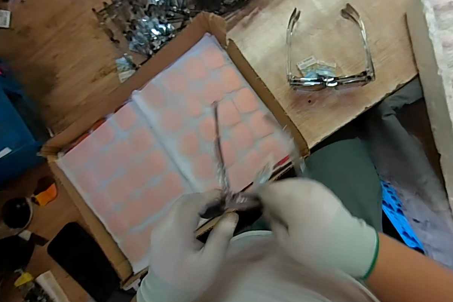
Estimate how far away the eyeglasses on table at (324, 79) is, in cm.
47.4
